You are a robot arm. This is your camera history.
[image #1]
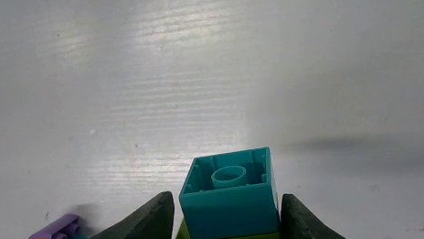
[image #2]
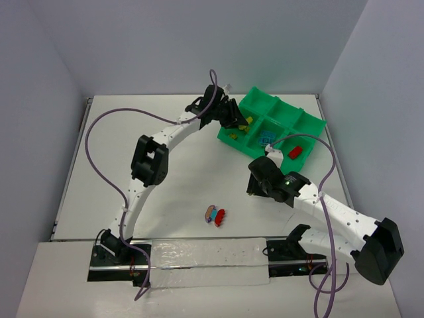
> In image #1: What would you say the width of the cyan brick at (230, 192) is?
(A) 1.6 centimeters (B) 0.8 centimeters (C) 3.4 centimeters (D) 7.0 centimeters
(C)
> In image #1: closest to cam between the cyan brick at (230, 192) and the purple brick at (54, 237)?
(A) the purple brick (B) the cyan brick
(B)
